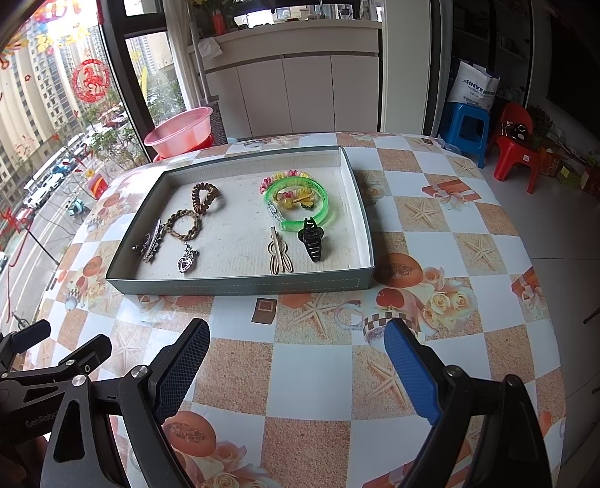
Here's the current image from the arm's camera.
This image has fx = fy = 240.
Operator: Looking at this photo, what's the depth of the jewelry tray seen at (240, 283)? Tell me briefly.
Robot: Roughly 204 millimetres from the viewpoint.
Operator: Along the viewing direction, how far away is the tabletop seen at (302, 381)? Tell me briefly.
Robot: 168 millimetres.
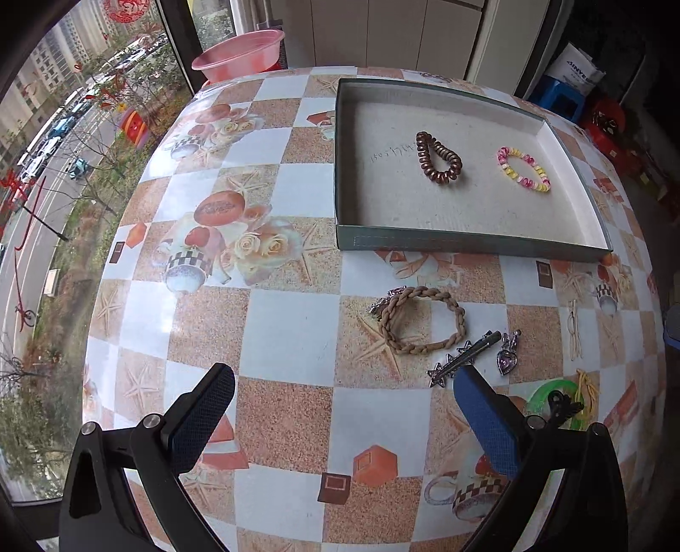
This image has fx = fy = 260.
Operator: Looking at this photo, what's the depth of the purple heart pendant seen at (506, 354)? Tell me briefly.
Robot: Roughly 165 millimetres from the viewpoint.
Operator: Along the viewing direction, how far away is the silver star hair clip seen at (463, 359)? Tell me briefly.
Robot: 163 millimetres.
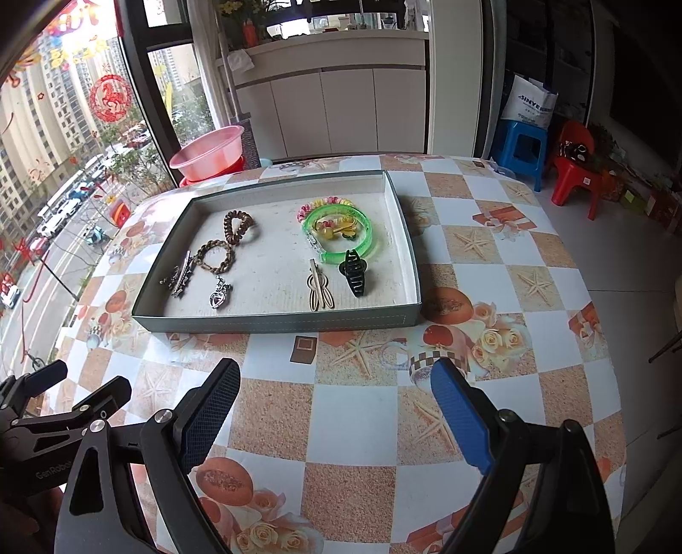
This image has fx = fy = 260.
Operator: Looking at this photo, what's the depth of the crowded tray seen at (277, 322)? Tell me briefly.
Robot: Roughly 214 millimetres from the viewpoint.
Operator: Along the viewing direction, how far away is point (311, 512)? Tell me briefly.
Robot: 139 millimetres.
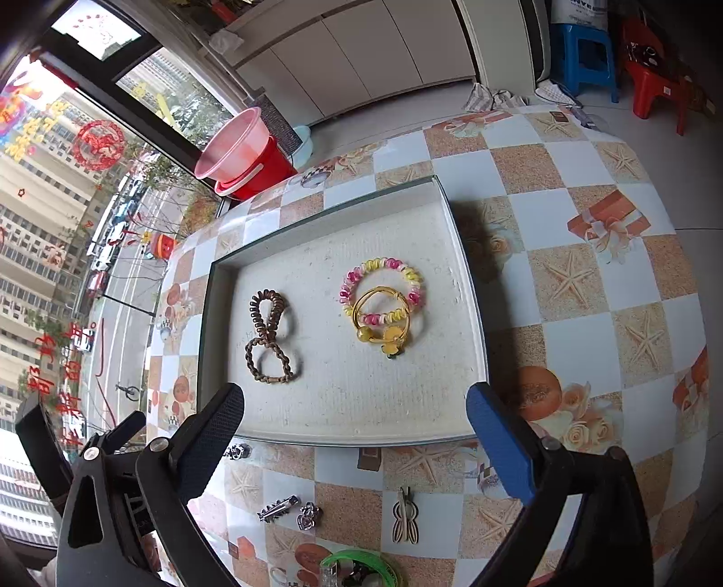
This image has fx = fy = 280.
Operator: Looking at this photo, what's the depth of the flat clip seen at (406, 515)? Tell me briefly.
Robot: Roughly 174 millimetres from the viewpoint.
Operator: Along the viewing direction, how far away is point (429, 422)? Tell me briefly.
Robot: 194 millimetres.
